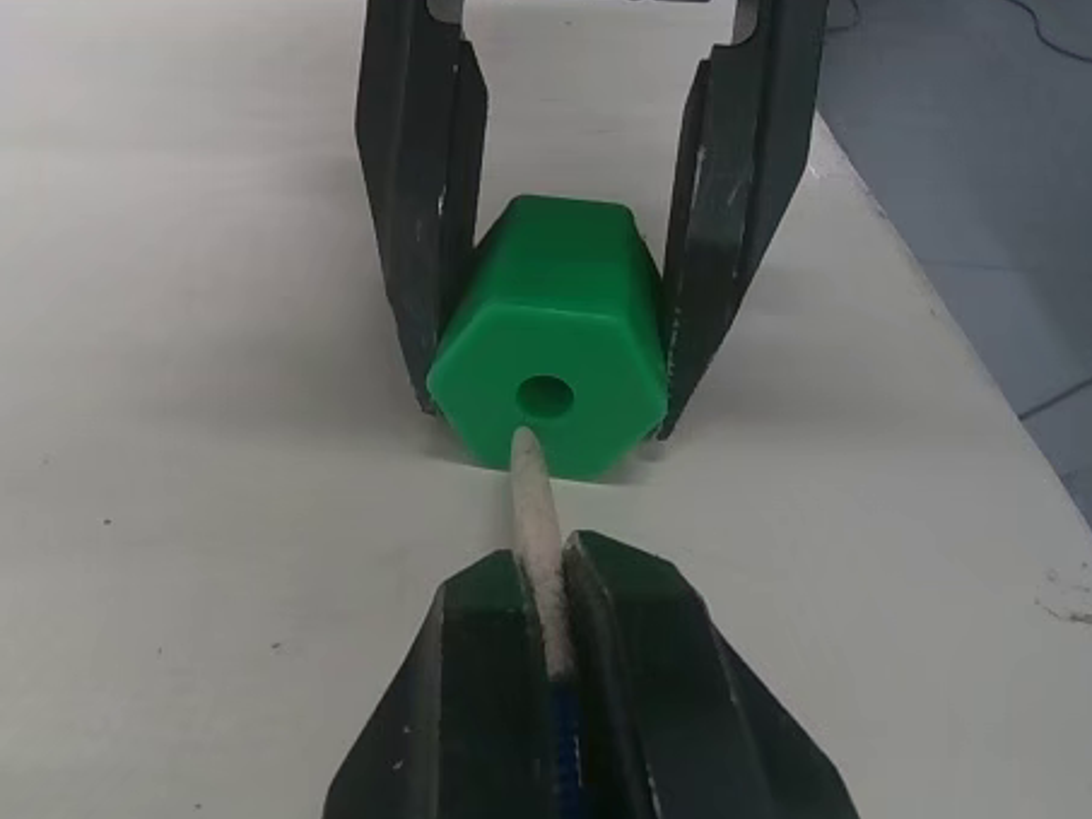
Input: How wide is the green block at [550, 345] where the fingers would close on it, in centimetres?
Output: approx. 2.9 centimetres
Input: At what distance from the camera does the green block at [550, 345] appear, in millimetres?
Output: approx. 119 millimetres
